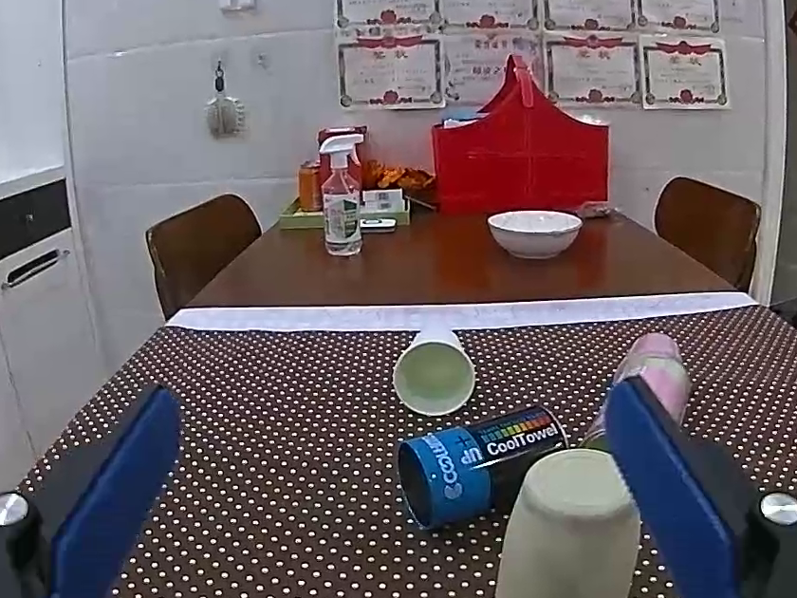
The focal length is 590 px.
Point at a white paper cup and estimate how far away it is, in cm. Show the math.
Location: (434, 373)
Endpoints: (405, 349), (468, 400)
Size in pixels = √((468 − 405)² + (400 − 349)²) = 81 px
Actual size ≈ 7.7 cm
Distance = focal length × actual size ÷ size in pixels = 590 × 7.7 ÷ 81 = 56.1 cm
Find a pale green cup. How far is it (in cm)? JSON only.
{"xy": [566, 553], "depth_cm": 24.1}
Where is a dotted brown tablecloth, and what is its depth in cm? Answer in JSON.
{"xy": [291, 591], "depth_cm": 31.7}
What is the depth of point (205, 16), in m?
1.482
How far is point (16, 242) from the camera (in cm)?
131.6
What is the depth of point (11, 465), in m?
1.180
